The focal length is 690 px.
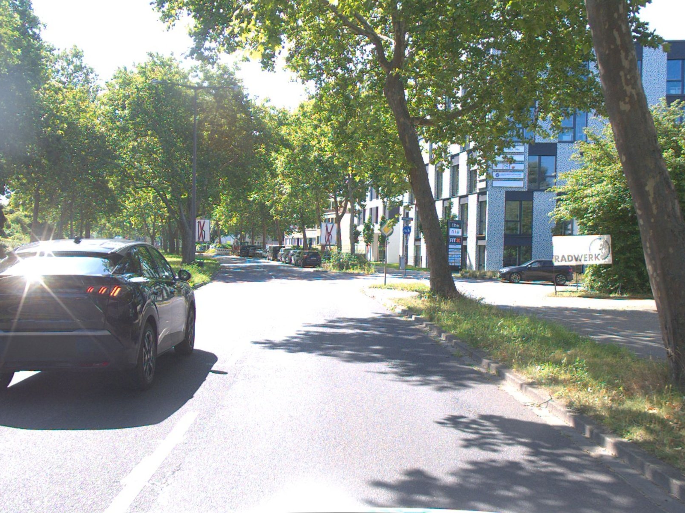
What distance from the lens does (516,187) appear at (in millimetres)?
56364

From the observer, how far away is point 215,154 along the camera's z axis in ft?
163

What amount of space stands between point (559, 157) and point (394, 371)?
50.3 m

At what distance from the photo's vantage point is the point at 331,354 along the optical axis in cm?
1071

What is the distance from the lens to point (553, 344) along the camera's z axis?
35.9ft

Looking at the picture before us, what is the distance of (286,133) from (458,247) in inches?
629

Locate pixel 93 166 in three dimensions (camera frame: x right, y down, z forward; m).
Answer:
(-17.92, -6.22, 49.67)

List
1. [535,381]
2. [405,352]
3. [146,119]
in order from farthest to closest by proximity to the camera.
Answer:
1. [146,119]
2. [405,352]
3. [535,381]

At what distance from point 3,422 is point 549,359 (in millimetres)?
6316

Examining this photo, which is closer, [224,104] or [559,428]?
[559,428]

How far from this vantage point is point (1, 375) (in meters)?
6.22

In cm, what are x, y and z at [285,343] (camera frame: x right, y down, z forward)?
(-99, 145, 1205)

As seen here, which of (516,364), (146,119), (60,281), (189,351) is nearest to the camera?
(60,281)

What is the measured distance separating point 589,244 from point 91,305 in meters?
26.1

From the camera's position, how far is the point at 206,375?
29.0 ft

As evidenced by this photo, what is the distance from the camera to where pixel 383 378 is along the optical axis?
8.66 m

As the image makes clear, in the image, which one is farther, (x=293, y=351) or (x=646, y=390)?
(x=293, y=351)

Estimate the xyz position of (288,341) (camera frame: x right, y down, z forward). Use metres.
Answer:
(-0.95, 1.43, 12.24)

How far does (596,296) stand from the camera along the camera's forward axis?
2715 centimetres

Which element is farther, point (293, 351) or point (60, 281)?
point (293, 351)

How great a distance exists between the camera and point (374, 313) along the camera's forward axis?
702 inches

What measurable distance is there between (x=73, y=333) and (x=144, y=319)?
3.38 ft

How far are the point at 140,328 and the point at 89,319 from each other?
93cm
